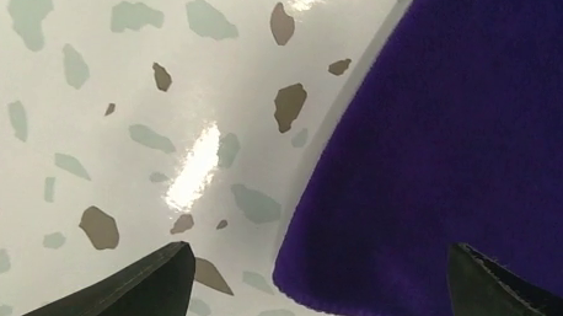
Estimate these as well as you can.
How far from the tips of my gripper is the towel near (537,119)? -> The distance from the fingertips to the towel near (537,119) is 3.8 in.
